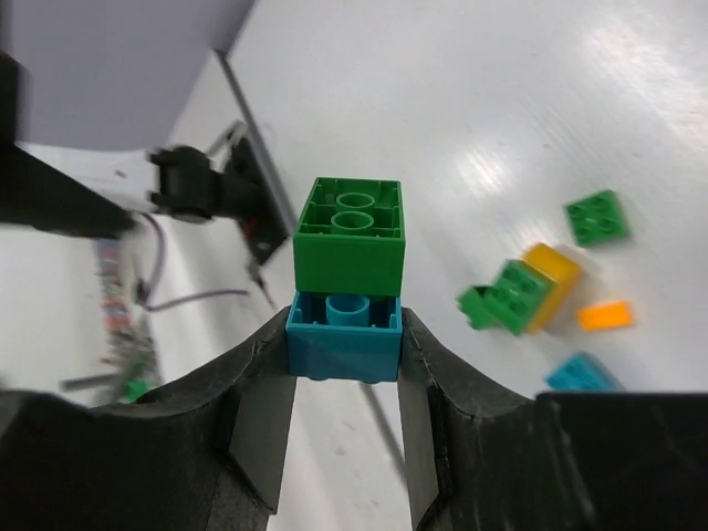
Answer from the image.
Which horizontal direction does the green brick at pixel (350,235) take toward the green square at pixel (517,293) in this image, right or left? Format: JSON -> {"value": "right"}
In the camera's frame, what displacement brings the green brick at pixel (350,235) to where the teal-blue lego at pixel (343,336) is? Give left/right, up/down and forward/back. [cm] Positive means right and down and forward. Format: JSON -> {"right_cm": -0.1, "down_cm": 2.8, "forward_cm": -1.0}
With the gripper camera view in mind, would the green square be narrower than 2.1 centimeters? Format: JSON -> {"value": false}
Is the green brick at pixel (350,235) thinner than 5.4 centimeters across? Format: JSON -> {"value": true}
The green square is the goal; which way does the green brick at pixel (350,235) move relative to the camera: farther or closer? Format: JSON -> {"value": "farther"}
